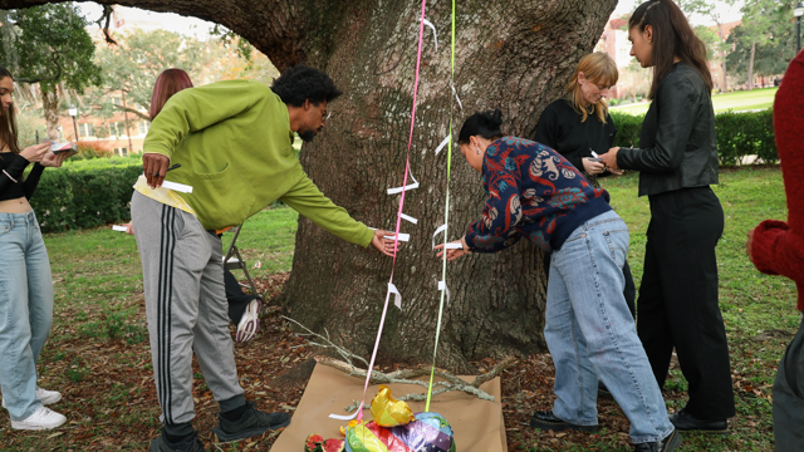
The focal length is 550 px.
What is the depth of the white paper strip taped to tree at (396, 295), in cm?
333.0
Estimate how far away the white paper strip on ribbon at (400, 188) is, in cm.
345.1
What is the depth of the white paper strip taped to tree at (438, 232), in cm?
340.7
